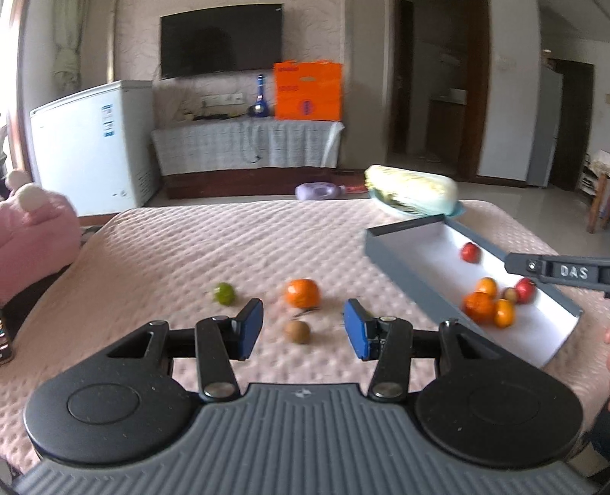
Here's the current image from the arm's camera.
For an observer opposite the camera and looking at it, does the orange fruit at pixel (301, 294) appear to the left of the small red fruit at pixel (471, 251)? no
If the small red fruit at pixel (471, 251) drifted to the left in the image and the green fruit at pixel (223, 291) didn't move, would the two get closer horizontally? yes
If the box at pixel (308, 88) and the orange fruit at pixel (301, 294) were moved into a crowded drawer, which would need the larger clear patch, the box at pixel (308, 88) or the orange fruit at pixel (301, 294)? the box
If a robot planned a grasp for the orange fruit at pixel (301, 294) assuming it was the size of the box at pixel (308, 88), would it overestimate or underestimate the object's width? overestimate
